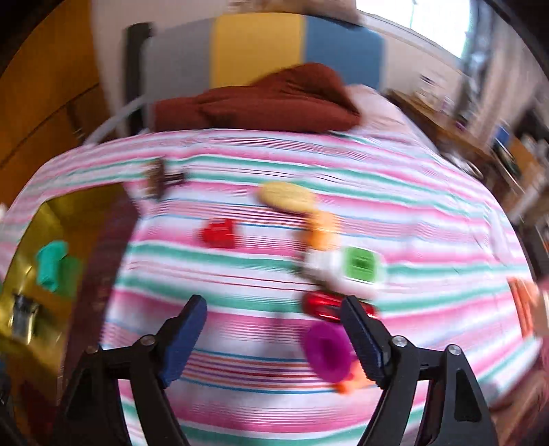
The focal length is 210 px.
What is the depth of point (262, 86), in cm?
49.3
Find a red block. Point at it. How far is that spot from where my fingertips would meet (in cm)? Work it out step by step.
Where the fingertips would meet: at (274, 297), depth ≈ 12.9 cm
Red block: at (220, 233), depth ≈ 22.4 cm
Forward = object depth − fingertip depth = 22.4 − 12.9 = 9.5 cm
Right of the fingertips ≈ -5.8 cm
Down from the fingertips ≈ -4.3 cm
Straight-line distance = √(forward² + right² + down²) = √(9.5² + (-5.8)² + (-4.3)²) = 11.9 cm
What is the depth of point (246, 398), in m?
0.142
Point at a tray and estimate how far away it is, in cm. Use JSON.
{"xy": [103, 247], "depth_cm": 17.2}
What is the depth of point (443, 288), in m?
0.213
